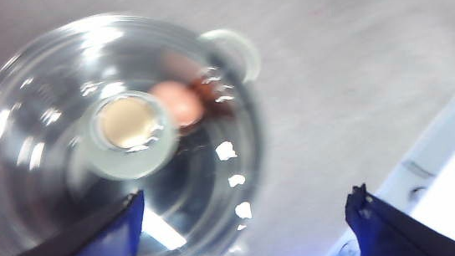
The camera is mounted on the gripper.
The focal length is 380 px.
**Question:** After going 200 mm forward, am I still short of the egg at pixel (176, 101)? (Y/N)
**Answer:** Y.

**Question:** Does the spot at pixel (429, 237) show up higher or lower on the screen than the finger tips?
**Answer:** In the frame, the spot at pixel (429, 237) appears lower than the finger tips.

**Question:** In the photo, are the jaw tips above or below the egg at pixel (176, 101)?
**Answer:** In the photo, the jaw tips are below the egg at pixel (176, 101).

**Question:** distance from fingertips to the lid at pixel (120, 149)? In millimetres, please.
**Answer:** Roughly 178 mm.

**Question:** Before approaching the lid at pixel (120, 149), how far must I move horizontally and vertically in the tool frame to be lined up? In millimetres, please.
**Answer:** You'd move 94 mm to the left and 45 mm down.

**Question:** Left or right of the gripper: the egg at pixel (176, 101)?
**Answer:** From what I can see, left.

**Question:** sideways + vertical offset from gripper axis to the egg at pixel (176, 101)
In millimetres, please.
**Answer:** Aligning the claw with the egg at pixel (176, 101) in gripper coordinates takes 77 mm to the left and 51 mm down.

